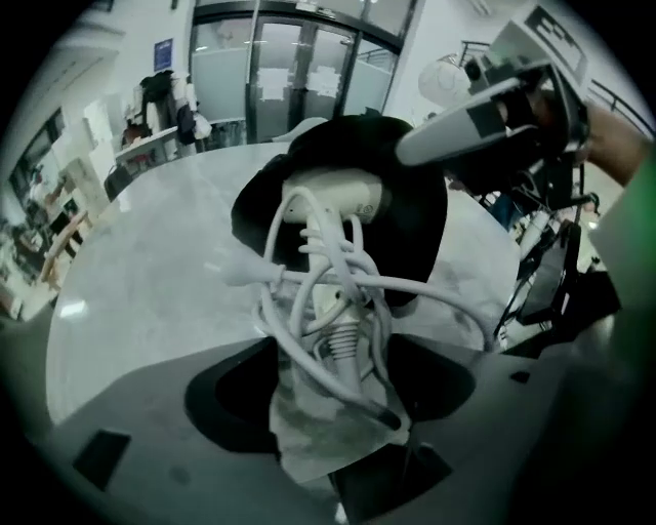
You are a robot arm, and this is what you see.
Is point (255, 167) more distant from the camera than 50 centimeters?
no
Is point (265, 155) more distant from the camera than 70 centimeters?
no
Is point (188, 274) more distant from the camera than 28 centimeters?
no
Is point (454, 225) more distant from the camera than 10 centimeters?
yes
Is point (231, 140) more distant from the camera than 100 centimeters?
yes
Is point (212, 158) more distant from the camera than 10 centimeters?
yes
